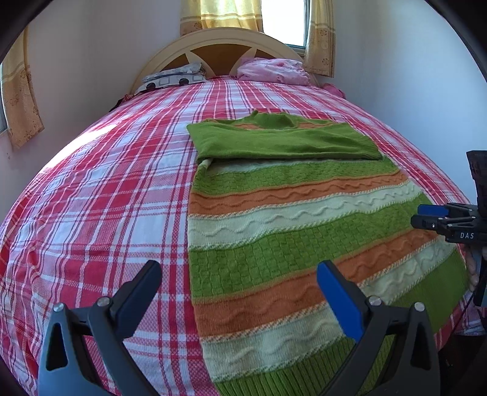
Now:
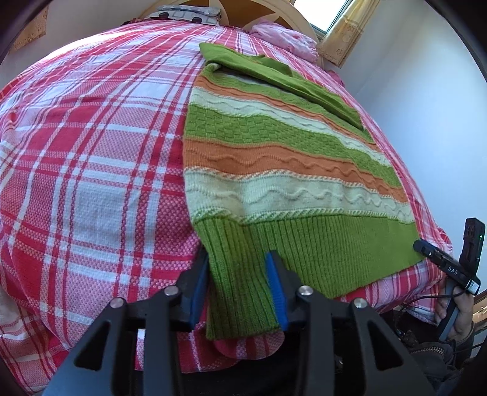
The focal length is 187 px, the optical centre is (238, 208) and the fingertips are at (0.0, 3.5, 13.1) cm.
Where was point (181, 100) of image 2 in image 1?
[180, 239]
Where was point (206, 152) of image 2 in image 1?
[217, 317]
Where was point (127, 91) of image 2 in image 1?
[126, 236]
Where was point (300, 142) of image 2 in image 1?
[317, 250]
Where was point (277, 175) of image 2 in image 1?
[291, 322]
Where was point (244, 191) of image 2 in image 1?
[261, 342]
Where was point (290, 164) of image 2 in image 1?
[305, 300]
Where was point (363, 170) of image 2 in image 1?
[393, 236]
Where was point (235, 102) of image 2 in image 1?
[236, 220]
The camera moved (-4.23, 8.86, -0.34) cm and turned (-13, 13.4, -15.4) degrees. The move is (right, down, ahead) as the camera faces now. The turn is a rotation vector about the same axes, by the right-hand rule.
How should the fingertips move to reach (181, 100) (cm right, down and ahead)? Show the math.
Match in image 1: (180, 239)
Lens distortion: too large to triangulate
Estimated depth ≈ 17.6 cm
Right of the camera ≈ -6.2 cm
Down from the camera ≈ -11.9 cm
From the fingertips = (right, down, depth) - fingertips = (-6.2, -11.9, 17.6) - (0.0, 3.5, 13.1) = (-6.2, -15.4, 4.5) cm
Would closing now pinch that exact spot? no
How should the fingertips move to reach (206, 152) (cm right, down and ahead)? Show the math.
Match in image 1: (217, 317)
Lens distortion: too large to triangulate
Estimated depth ≈ 14.1 cm
Right of the camera = (x - centre x) * depth / focal length = (206 - 238) * 14.1 / 187 = -2.4 cm
Down from the camera = (y - centre y) * depth / focal length = (152 - 208) * 14.1 / 187 = -4.2 cm
From the fingertips = (right, down, depth) - fingertips = (-2.4, -4.2, 14.1) - (0.0, 3.5, 13.1) = (-2.4, -7.7, 1.0) cm
Would closing now pinch that exact spot? no
